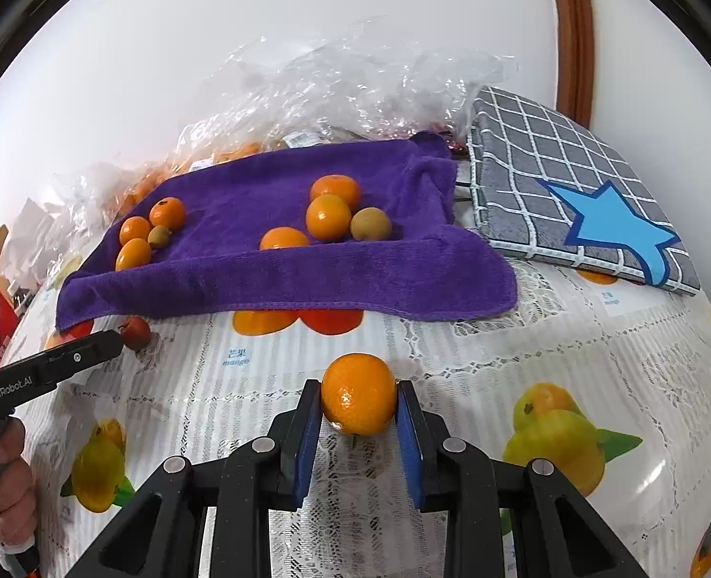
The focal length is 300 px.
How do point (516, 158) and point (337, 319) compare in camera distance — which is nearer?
point (337, 319)

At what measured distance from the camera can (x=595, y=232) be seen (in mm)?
176

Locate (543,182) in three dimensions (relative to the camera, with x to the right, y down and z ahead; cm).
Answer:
(18.4, -10.8, 23.7)

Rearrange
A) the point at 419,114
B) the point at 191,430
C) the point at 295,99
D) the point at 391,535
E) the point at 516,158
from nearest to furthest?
the point at 391,535
the point at 191,430
the point at 516,158
the point at 419,114
the point at 295,99

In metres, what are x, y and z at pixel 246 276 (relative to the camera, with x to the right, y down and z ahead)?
(-0.064, -0.008, 0.168)

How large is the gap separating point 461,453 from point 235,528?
0.200 ft

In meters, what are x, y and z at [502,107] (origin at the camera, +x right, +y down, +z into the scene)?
(0.188, -0.241, 0.300)

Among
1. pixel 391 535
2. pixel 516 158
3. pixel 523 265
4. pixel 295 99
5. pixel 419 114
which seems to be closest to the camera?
pixel 391 535

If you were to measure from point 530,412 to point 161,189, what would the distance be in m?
0.444

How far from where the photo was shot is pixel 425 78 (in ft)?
0.900

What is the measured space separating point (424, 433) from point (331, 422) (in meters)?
0.038

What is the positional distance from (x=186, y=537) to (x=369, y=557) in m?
0.071

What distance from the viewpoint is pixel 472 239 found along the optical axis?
14.7cm

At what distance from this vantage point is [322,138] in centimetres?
35.0

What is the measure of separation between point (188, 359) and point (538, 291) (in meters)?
0.224

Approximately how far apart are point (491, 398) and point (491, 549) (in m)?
0.094

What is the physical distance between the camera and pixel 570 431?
0.101 meters

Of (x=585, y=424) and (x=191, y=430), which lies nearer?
(x=585, y=424)

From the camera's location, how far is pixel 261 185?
1.051ft

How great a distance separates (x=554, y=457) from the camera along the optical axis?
9.4 centimetres

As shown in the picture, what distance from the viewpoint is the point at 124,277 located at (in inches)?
6.83

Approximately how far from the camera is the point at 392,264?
0.497 ft

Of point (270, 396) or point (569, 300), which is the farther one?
point (569, 300)
